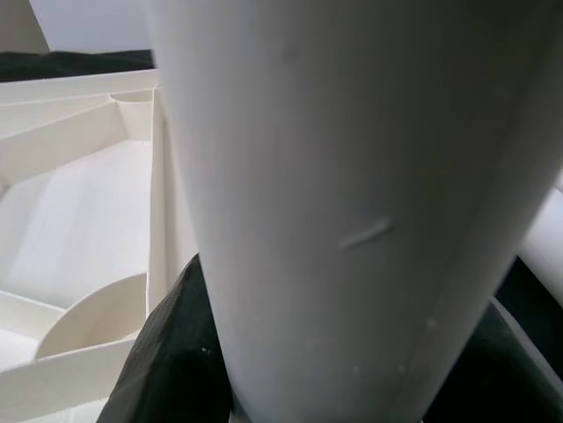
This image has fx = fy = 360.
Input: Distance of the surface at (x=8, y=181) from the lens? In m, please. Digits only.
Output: 0.273
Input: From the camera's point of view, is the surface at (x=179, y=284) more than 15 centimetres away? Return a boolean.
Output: False
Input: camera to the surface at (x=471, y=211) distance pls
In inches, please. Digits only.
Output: 1.8
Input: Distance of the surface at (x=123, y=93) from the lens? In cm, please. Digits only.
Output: 31.7
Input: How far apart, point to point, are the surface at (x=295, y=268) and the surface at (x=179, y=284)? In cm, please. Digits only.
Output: 3.0
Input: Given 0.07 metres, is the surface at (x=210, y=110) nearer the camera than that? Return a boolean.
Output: True
